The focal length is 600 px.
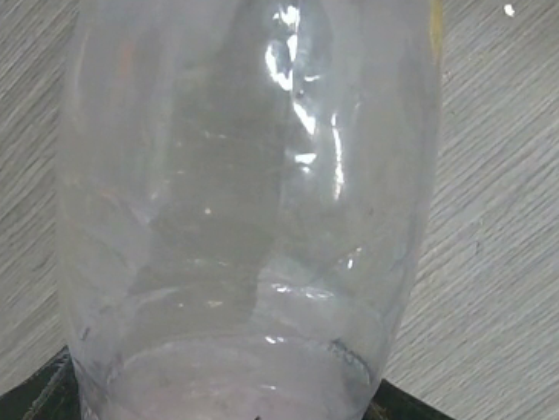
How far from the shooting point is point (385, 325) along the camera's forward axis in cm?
30.6

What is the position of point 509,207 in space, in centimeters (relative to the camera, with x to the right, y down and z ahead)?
(10.3, 0.0, 28.4)

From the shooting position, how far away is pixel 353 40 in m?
0.301

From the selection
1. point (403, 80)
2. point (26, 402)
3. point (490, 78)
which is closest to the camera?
point (26, 402)

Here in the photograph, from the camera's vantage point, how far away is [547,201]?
0.927 feet

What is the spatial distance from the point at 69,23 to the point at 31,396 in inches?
9.15

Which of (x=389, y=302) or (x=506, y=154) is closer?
(x=506, y=154)

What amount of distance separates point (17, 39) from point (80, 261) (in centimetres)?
11.4

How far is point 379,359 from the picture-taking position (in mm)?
301

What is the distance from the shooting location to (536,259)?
28.5cm

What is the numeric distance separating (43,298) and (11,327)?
0.082 ft

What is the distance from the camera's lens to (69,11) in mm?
287

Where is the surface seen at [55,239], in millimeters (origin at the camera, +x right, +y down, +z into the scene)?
(-113, 15, 296)

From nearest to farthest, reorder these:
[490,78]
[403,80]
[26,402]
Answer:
[26,402] < [490,78] < [403,80]

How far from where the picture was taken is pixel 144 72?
31.1 centimetres

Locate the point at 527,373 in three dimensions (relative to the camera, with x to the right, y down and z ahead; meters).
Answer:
(0.117, 0.077, 0.288)

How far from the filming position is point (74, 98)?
0.297 m

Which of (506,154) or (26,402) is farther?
(506,154)

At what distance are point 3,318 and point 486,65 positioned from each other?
0.264 meters

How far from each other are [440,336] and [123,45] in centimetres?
21.2

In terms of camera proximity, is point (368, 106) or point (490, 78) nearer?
point (490, 78)

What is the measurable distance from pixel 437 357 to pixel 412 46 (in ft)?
0.487

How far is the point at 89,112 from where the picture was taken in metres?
0.302
